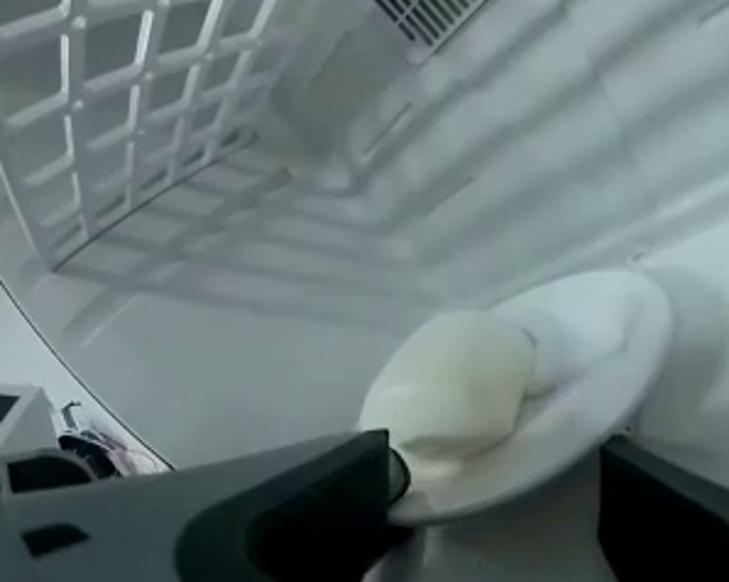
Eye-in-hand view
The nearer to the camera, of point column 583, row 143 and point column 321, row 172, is point column 583, row 143.
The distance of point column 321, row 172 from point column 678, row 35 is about 250 mm.
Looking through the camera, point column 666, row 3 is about 98 mm away.
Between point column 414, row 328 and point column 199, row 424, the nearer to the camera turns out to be point column 199, row 424.
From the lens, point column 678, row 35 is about 102 mm away.
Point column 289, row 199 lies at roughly 274 mm from the camera.
